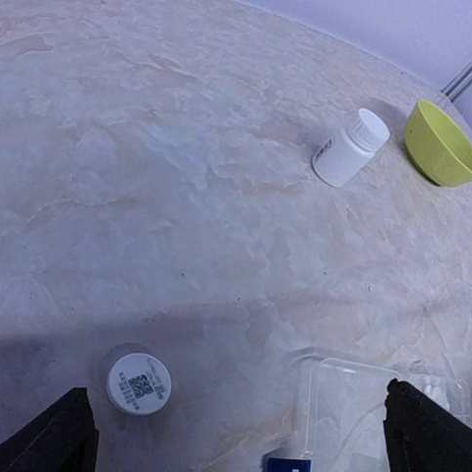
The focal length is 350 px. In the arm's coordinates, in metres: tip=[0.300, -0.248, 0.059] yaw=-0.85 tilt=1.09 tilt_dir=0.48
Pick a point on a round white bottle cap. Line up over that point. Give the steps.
Round white bottle cap: pixel (139, 379)
Where the gripper would land: (188, 418)
Gap right in the image: about -0.024 m
Gap up in the image: about 0.013 m
Image right, in the arm's axes = (cos(yaw), sin(yaw)) = (cos(-0.85), sin(-0.85)) = (0.660, -0.751)
Image up, in the arm's axes = (-sin(yaw), cos(yaw)) = (0.751, 0.660)
Move = gap right * image right + gap up * image up = -0.024 * (0.660, -0.751) + 0.013 * (0.751, 0.660) = (-0.006, 0.027) m
New position = tip + move = (0.300, -0.248) + (-0.006, 0.027) = (0.294, -0.221) m
Length of the move = sqrt((-0.006)^2 + 0.027^2) = 0.028 m
Lined up before moving (within 0.02 m)? 0.028 >= 0.02, so no
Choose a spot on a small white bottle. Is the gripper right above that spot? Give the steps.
Small white bottle: pixel (350, 149)
Where the gripper would land: (188, 418)
Gap right in the image: about 0.093 m
Gap up in the image: about 0.165 m
Image right, in the arm's axes = (cos(yaw), sin(yaw)) = (cos(-0.85), sin(-0.85)) = (0.660, -0.751)
Image up, in the arm's axes = (-sin(yaw), cos(yaw)) = (0.751, 0.660)
Move = gap right * image right + gap up * image up = 0.093 * (0.660, -0.751) + 0.165 * (0.751, 0.660) = (0.185, 0.039) m
New position = tip + move = (0.300, -0.248) + (0.185, 0.039) = (0.485, -0.209) m
Length of the move = sqrt(0.185^2 + 0.039^2) = 0.189 m
Lined up (within 0.02 m)? 0.189 >= 0.02, so no
